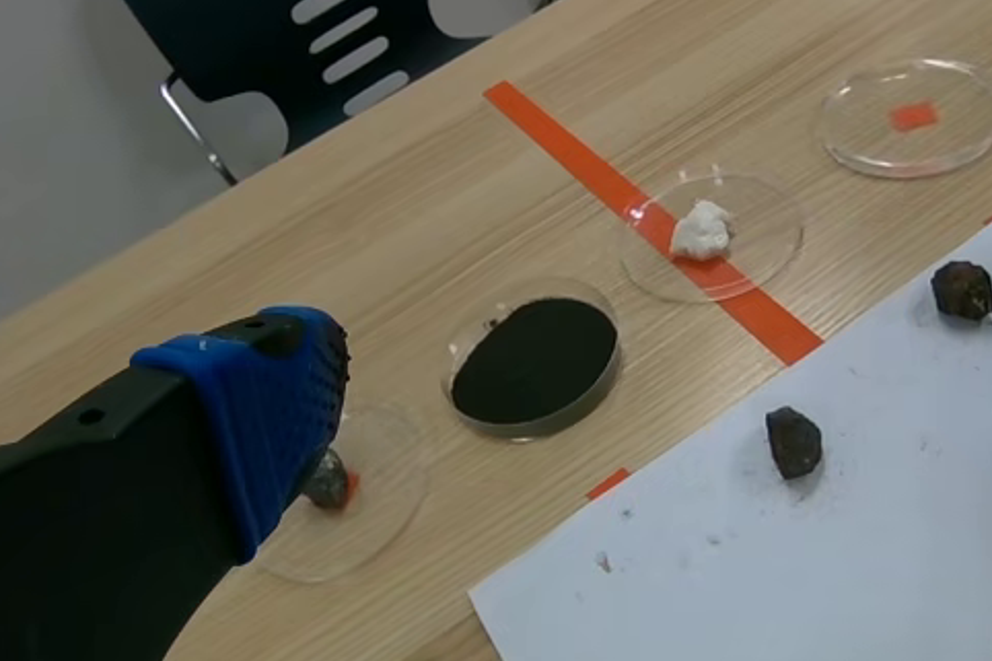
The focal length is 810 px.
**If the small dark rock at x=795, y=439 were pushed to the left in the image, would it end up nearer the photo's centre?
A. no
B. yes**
B.

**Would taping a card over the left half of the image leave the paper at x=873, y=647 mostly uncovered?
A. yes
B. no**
A.

